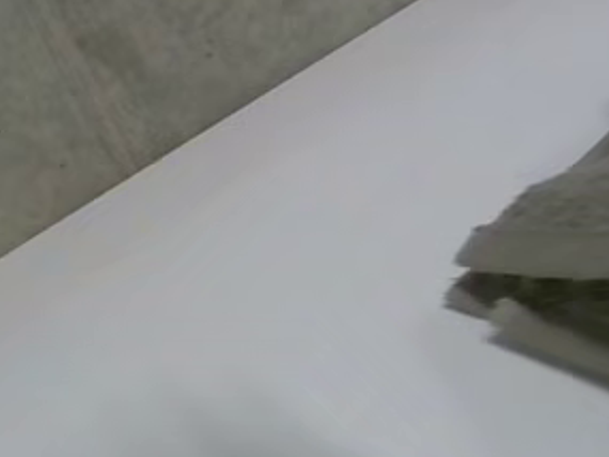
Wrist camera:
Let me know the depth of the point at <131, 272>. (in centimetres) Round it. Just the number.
52
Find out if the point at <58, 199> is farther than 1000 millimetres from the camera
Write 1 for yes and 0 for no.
0
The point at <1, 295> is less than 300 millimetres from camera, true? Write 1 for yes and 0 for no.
0
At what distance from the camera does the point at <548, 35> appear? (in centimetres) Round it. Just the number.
57
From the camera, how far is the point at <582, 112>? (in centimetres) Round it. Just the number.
45
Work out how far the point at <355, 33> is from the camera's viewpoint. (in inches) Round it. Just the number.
31
